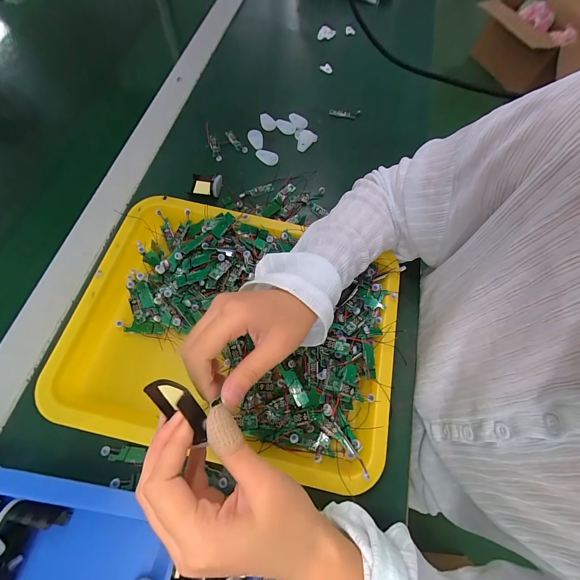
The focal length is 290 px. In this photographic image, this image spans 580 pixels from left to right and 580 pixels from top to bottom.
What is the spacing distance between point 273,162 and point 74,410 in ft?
1.263

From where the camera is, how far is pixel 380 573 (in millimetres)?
168

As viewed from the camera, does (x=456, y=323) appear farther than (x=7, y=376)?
No

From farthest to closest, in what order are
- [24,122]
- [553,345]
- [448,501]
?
[24,122] → [448,501] → [553,345]

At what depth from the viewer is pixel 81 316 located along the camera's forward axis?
0.981 ft

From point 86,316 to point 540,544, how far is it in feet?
1.419

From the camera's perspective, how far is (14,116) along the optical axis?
1.207 m

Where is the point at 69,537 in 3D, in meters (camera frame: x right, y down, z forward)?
(-0.198, 0.222, 0.256)

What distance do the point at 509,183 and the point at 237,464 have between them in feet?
0.841

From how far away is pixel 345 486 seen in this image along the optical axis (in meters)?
0.249

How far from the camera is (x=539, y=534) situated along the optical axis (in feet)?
0.676

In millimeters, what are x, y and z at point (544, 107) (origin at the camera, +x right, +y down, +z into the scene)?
(159, -114, 178)

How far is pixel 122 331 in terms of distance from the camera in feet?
1.029

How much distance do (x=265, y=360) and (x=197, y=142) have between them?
14.71 inches

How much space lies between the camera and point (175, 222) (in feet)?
1.176

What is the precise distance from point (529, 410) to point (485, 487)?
98 mm

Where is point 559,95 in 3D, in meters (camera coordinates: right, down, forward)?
(0.163, -0.117, 0.172)

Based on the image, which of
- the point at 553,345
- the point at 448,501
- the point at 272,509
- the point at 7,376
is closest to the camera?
the point at 272,509

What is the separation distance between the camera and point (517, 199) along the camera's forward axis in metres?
0.192

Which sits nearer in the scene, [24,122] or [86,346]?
[86,346]

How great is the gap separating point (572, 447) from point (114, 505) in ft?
1.082

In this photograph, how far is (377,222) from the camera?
0.965ft
